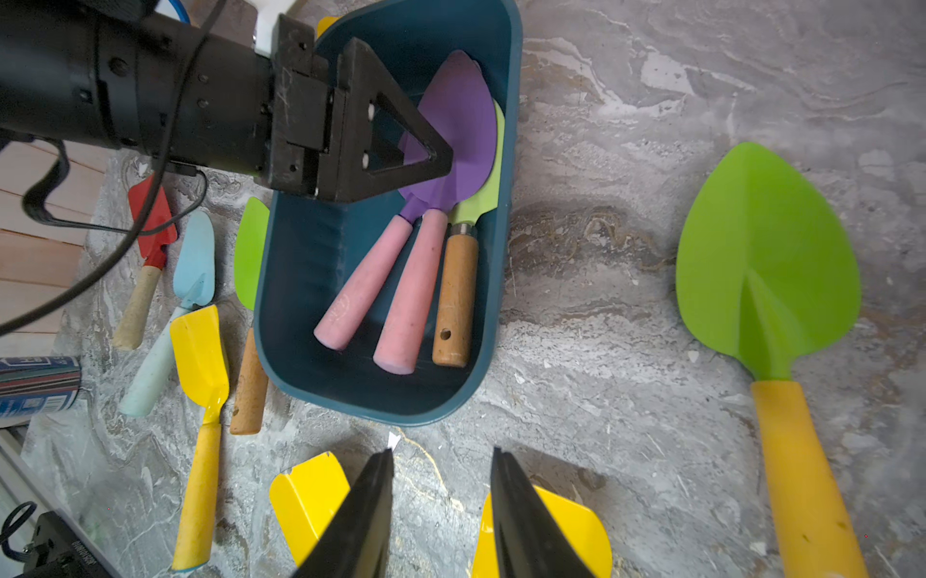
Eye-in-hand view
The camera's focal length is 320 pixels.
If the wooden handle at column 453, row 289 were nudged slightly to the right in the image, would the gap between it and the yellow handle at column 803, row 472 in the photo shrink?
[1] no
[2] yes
2

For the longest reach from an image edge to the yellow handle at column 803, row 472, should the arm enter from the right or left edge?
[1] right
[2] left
2

